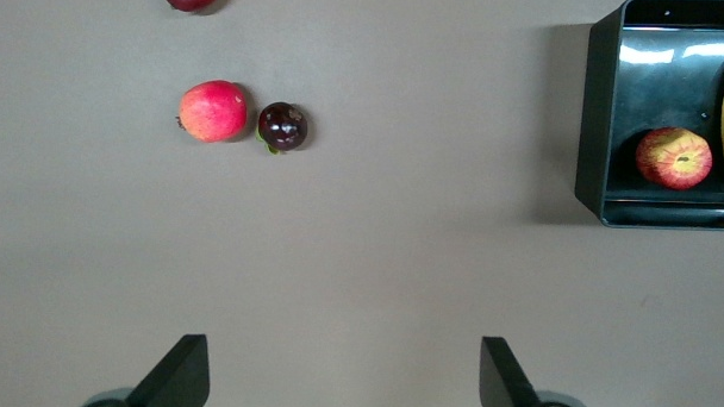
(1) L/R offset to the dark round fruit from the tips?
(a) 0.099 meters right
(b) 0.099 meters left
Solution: b
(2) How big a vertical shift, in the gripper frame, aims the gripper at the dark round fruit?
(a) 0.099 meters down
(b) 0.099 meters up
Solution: b
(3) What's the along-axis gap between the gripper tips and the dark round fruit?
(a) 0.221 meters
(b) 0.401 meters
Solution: b
